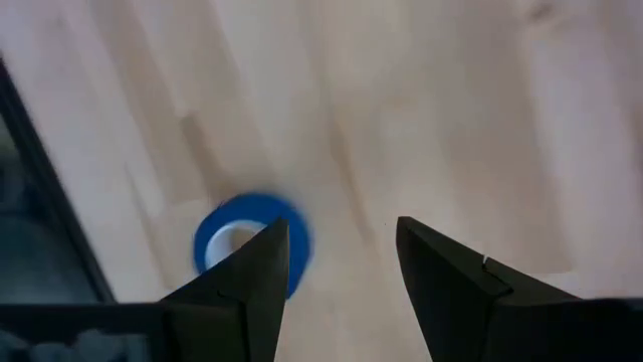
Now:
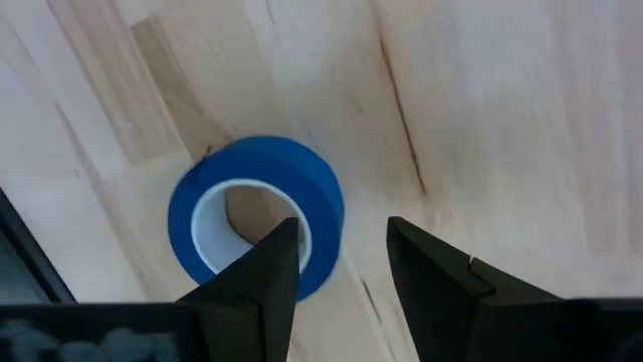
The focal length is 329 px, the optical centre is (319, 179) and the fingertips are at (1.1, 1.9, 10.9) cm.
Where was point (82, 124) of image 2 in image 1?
[139, 176]
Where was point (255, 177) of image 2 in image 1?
[253, 218]
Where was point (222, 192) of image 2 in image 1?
[231, 229]
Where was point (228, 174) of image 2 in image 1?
[235, 219]
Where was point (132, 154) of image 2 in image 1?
[170, 198]
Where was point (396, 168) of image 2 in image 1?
[348, 218]
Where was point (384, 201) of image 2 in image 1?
[340, 241]
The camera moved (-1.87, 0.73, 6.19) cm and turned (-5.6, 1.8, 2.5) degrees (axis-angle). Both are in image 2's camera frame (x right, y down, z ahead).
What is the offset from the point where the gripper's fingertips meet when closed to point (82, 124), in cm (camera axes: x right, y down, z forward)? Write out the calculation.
In image 1: (139, 176)
Lens distortion: small
With the camera's turn undone = (139, 176) rotated by (5.6, -1.8, -2.5) degrees = (124, 152)
Parallax in x = 124 - 82 = 42 px
Pixels from centre = 124 - 319 = -195 px
Depth = (focal length * move right - pixels from centre * move ahead) / parallax = (329 * (-1.87) - (-195) * 6.19) / 42 = (-615.23 - (-1207.05)) / 42 = 591.82 / 42 = 14.1 cm
Right of the camera ~ -10.3 cm
Down from the camera ~ -2.4 cm
Offset = (right, down, depth) - fingertips = (-10.3, -2.4, 14.1) - (1.1, 1.9, 10.9) = (-11.4, -4.3, 3.2) cm
Is that point where the fingertips would close? no
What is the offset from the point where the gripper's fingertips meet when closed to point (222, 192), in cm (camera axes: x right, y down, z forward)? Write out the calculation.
In image 1: (231, 229)
Lens distortion: small
With the camera's turn undone = (231, 229) rotated by (5.6, -1.8, -2.5) degrees = (222, 201)
Parallax in y = 201 - 192 = 9 px, too small to triangulate
Depth by eye ~ 12.8 cm
Right of the camera = (x - centre x) * depth / focal length = (222 - 319) * 12.8 / 329 = -3.8 cm
Down from the camera = (y - centre y) * depth / focal length = (192 - 179) * 12.8 / 329 = 0.5 cm
Offset = (right, down, depth) - fingertips = (-3.8, 0.5, 12.8) - (1.1, 1.9, 10.9) = (-4.9, -1.4, 1.9) cm
Is that point where the fingertips would close? no
